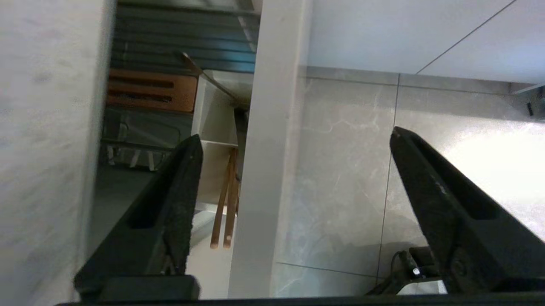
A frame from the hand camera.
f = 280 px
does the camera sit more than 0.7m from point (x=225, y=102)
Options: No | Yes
No
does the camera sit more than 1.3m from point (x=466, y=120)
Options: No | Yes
No
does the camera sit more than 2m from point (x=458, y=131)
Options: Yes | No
No
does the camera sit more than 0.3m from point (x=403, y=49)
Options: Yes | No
Yes
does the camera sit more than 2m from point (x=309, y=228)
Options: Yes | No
No
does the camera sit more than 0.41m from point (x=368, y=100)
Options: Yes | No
Yes
